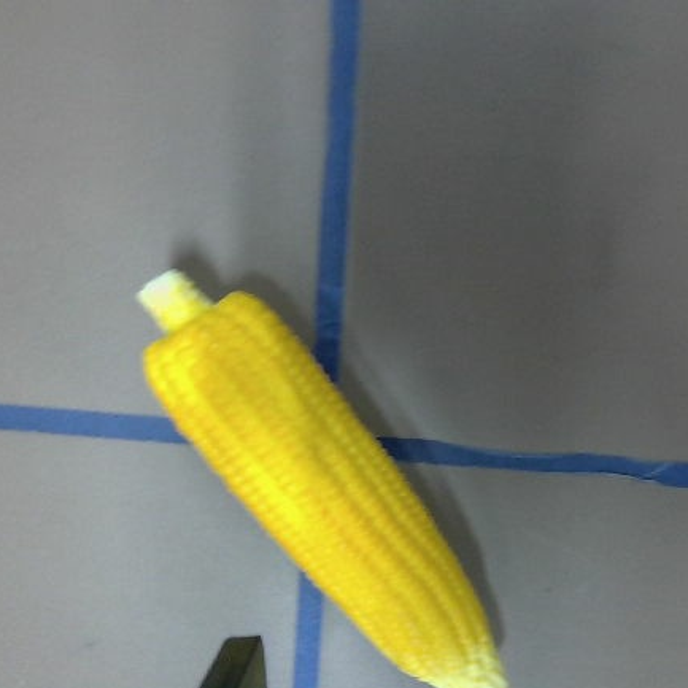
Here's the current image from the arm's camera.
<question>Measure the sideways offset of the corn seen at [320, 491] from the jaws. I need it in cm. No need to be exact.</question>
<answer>left by 5</answer>
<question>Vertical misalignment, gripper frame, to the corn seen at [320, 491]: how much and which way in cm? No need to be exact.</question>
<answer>up by 1</answer>
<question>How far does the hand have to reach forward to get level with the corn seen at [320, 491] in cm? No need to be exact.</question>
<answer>9</answer>
